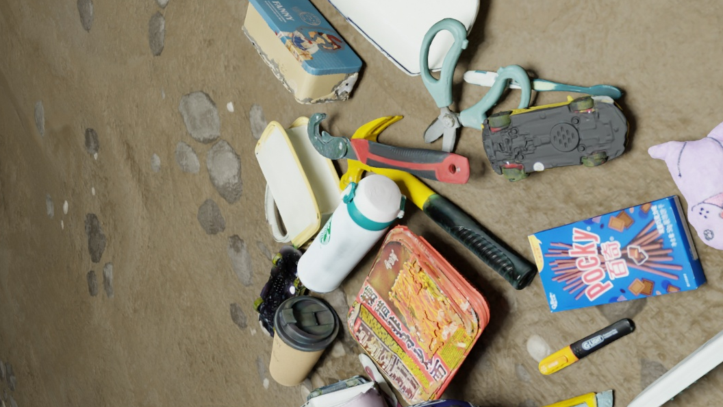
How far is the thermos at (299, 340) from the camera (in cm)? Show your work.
Opposite edges: (297, 296), (297, 385)
Real size parallel to the image plane ≈ 13.1 cm
Size in pixels = 385 - 296 = 89 px
Focal length ≈ 630 px
Distance = focal length × real size / size in pixels = 630 × 13.1 / 89 = 92.7 cm
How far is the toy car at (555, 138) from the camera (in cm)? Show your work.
Opposite edges: (484, 149), (628, 122)
Real size parallel to the image plane ≈ 14.5 cm
Size in pixels = √((628 - 484)² + (149 - 122)²) = 147 px
Distance = focal length × real size / size in pixels = 630 × 14.5 / 147 = 62.1 cm
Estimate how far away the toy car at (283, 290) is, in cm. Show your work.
Opposite edges: (301, 250), (265, 331)
Real size parallel to the image plane ≈ 13.5 cm
Size in pixels = √((301 - 265)² + (331 - 250)²) = 89 px
Distance = focal length × real size / size in pixels = 630 × 13.5 / 89 = 95.6 cm
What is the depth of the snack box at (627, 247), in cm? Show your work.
Opposite edges: (541, 280), (693, 239)
Real size parallel to the image plane ≈ 15.4 cm
Size in pixels = √((693 - 541)² + (280 - 239)²) = 157 px
Distance = focal length × real size / size in pixels = 630 × 15.4 / 157 = 61.8 cm
